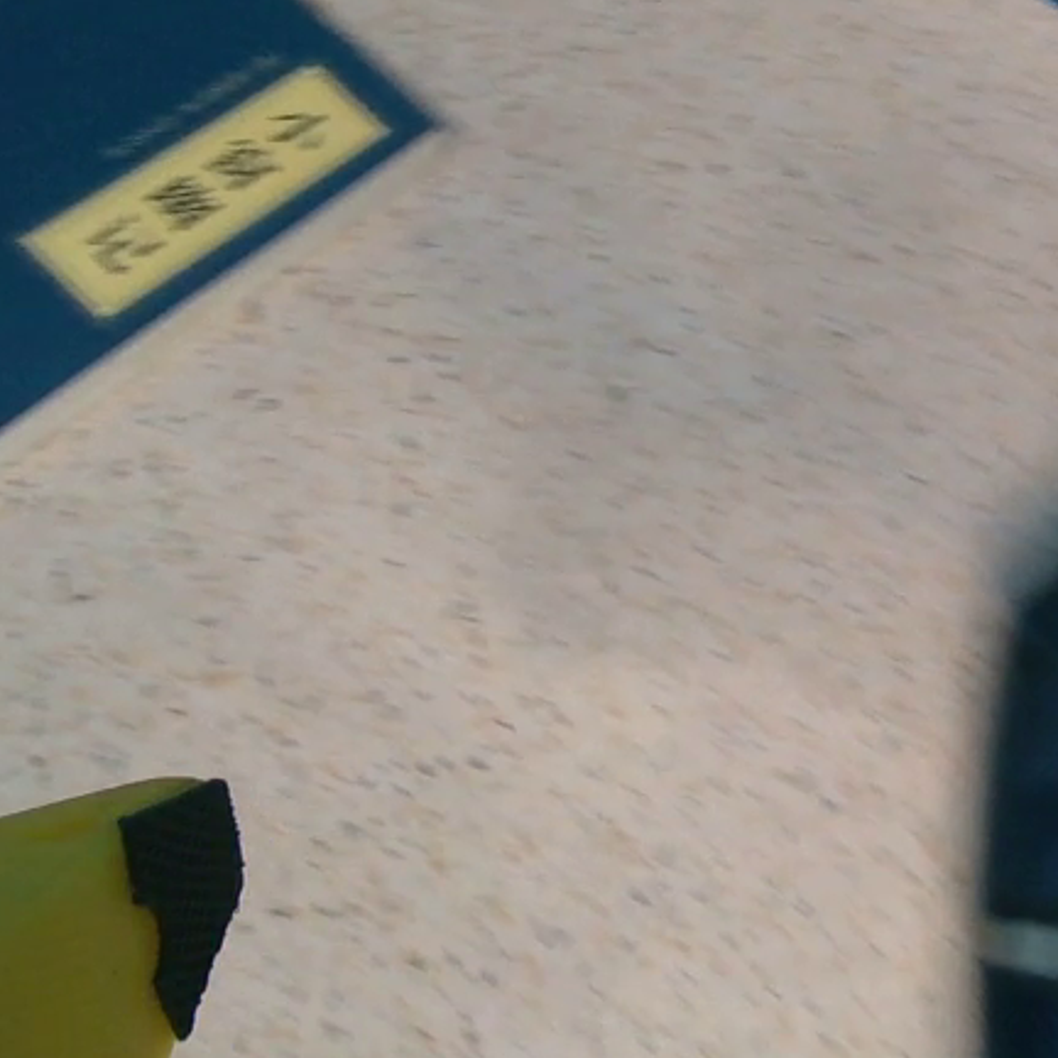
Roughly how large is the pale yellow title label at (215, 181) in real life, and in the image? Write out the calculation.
True span ≈ 9.5 cm
Edges: (63, 280), (348, 95)
Span in pixels = sqrt((348 - 63)^2 + (280 - 95)^2) = 340 px
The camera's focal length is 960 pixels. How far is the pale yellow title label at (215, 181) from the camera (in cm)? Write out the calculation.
Distance = focal length * true span / span in pixels = 960 * 9.5 / 340 = 26.8 cm
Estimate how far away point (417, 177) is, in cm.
28.9
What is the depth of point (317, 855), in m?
0.227
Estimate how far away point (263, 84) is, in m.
0.278
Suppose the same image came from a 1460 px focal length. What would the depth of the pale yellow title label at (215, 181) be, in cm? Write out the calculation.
Distance = focal length * true span / span in pixels = 1460 * 9.5 / 340 = 40.8 cm
